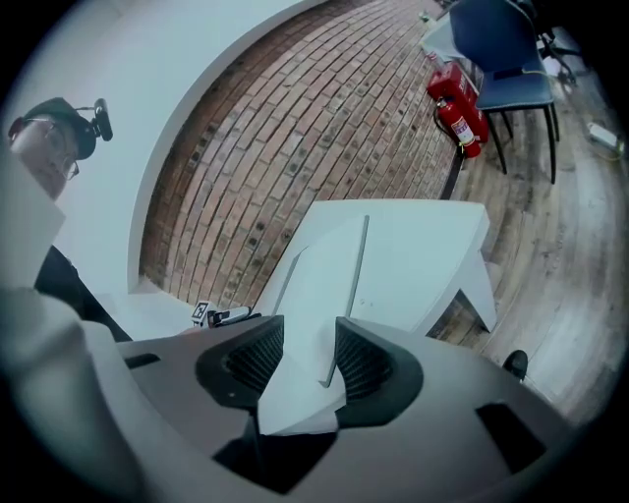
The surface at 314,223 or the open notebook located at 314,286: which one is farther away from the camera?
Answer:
The surface at 314,223.
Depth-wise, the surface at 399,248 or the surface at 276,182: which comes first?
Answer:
The surface at 399,248.
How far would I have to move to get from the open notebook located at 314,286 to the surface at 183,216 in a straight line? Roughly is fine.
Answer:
70 centimeters.
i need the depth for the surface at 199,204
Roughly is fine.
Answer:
55 centimeters.
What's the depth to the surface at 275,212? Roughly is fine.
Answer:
62 centimeters.
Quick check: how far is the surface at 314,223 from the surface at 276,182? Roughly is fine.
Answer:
30 centimeters.
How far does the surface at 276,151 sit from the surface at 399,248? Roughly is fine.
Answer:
62 centimeters.
